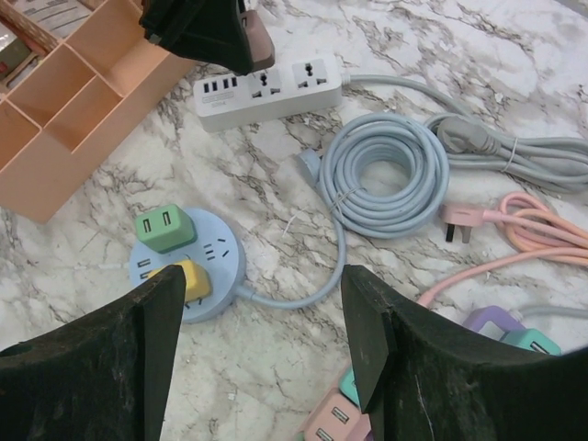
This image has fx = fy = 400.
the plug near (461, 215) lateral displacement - Right by 16.7 cm
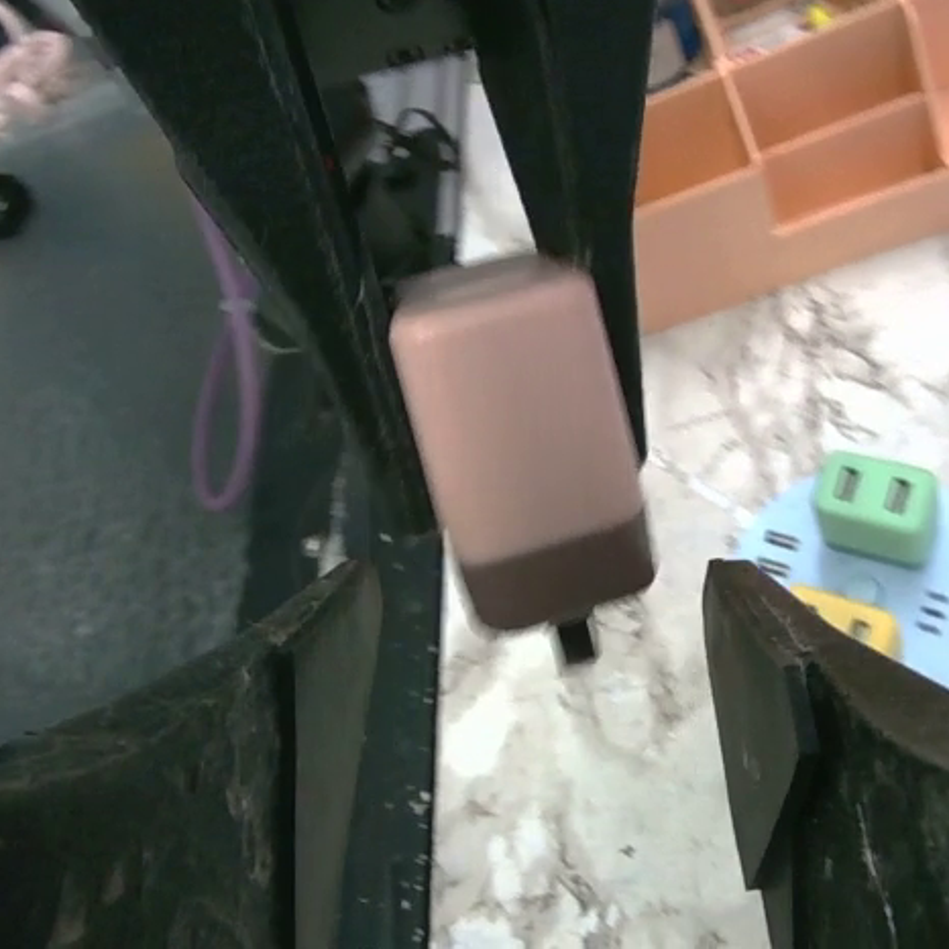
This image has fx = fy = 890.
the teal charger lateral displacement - Right by 11.0 cm
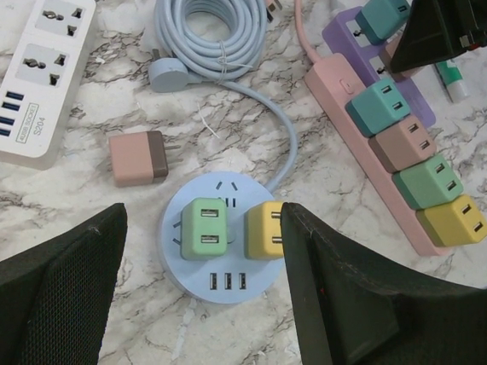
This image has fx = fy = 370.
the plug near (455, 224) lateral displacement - Right by 21.3 cm
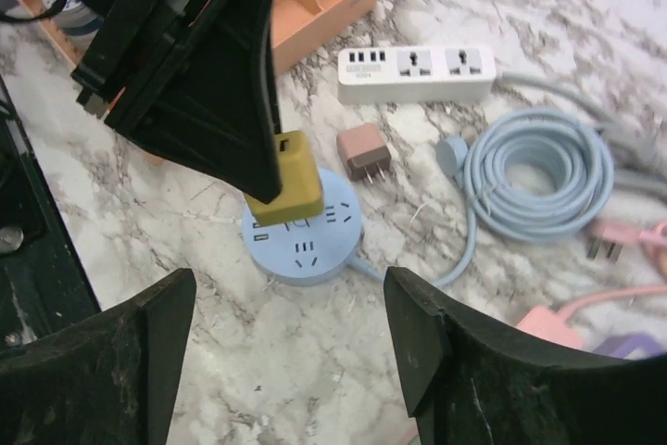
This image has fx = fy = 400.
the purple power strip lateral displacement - Right by 24.1 cm
